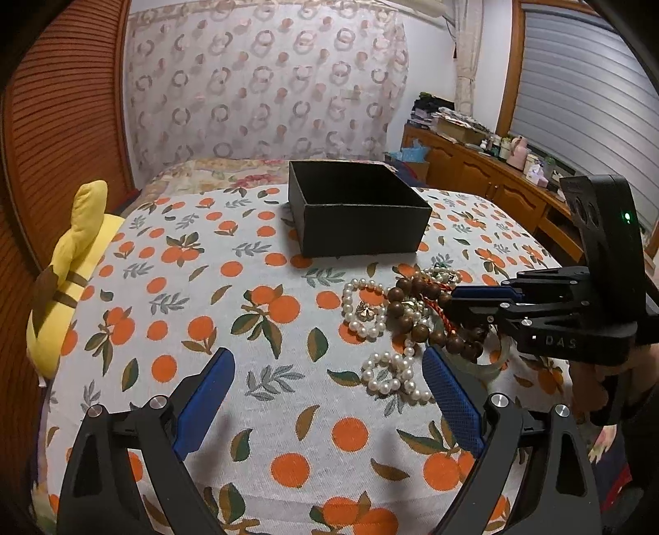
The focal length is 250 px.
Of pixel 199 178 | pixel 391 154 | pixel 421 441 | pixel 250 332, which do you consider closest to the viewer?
pixel 421 441

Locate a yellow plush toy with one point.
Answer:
[70, 264]

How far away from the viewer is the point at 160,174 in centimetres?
100.2

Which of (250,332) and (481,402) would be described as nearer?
(481,402)

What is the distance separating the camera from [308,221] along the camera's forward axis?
210 millimetres

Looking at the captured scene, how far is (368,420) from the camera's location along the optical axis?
0.443 ft

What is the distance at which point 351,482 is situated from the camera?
0.345ft

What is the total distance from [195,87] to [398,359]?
2.16 meters

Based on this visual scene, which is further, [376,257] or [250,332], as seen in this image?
[376,257]

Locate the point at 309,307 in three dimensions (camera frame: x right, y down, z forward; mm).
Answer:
(-15, 21, 196)

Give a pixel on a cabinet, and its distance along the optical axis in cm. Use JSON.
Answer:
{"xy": [486, 185], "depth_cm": 131.2}

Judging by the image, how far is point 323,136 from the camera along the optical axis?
189.6cm

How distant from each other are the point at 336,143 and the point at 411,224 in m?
2.06

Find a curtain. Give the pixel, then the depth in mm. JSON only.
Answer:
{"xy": [264, 82], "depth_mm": 1454}

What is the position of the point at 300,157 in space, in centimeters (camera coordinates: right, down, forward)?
(-24.1, -105.3, 197.6)

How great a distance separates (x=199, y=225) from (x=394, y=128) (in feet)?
7.55

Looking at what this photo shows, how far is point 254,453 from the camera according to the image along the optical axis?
11.2 cm

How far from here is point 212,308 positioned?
18.3cm

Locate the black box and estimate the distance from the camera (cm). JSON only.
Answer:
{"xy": [358, 214], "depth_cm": 21.6}

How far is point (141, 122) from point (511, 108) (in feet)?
9.61

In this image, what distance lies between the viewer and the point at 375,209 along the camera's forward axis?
21.6 cm
